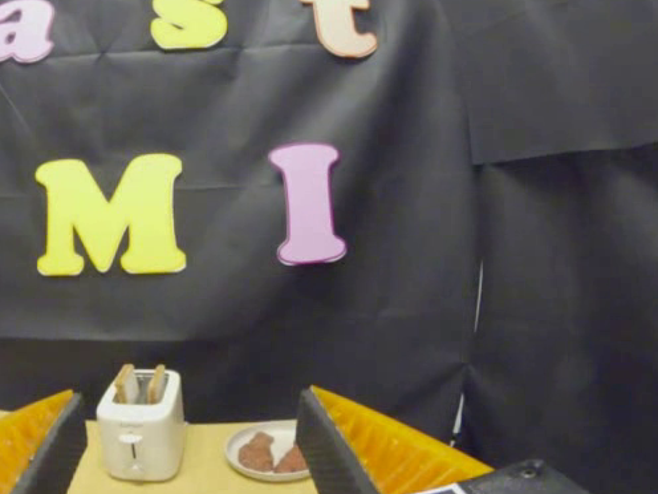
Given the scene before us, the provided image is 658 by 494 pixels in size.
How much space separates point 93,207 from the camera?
2.883 ft

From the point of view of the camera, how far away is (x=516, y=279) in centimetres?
100.0

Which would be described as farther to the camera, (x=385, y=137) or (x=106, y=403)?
(x=385, y=137)

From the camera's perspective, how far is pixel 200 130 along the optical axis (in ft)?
3.172

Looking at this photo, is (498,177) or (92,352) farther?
(498,177)

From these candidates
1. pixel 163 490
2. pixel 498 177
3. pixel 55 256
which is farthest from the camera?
pixel 498 177

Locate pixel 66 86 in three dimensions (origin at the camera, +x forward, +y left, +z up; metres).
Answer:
(0.851, 0.628, 0.467)

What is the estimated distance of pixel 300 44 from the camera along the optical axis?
40.88 inches

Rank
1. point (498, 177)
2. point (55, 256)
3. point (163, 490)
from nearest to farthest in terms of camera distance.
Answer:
point (163, 490)
point (55, 256)
point (498, 177)

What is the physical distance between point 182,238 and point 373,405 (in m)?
0.703

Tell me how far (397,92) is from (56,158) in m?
0.913

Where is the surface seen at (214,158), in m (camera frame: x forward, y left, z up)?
(0.972, 0.267, 0.240)

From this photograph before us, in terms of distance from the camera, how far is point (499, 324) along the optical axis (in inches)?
41.16

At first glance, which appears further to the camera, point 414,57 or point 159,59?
point 414,57

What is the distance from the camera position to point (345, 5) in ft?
3.547

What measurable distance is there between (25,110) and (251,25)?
65.8 centimetres

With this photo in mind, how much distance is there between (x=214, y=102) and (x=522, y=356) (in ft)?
3.445

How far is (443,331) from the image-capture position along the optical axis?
3.669 ft

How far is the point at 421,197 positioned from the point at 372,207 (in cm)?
14.5

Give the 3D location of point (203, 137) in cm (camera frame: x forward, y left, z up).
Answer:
(96.8, 29.3, 30.2)

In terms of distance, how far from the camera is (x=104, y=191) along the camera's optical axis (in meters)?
0.889

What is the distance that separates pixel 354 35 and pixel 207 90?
47.2 centimetres

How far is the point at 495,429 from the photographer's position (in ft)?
3.259
